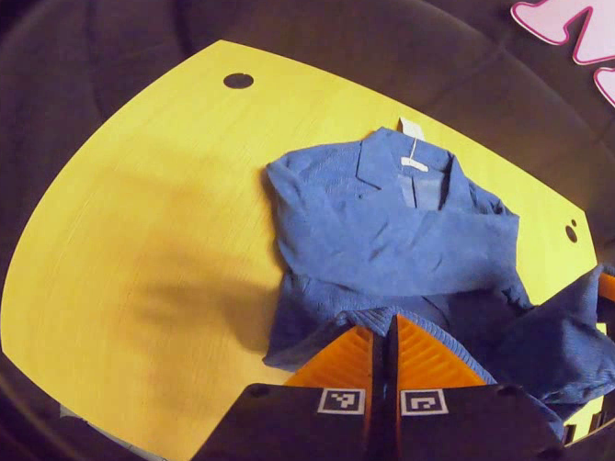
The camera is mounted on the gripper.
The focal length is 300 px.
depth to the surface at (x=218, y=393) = 25.0 centimetres
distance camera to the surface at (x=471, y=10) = 29.4 centimetres
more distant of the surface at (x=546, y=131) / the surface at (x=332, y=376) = the surface at (x=546, y=131)
